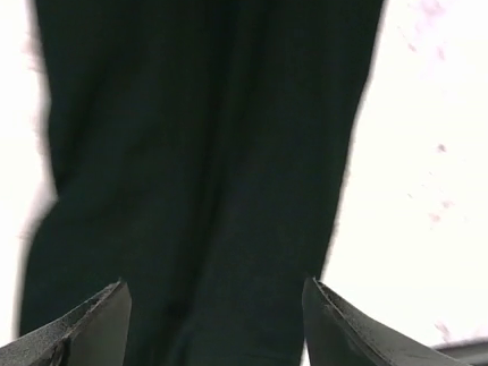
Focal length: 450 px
Would the gripper still be short of the dark cloth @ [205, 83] after advancing 11 cm in the direction it points?
Answer: Yes
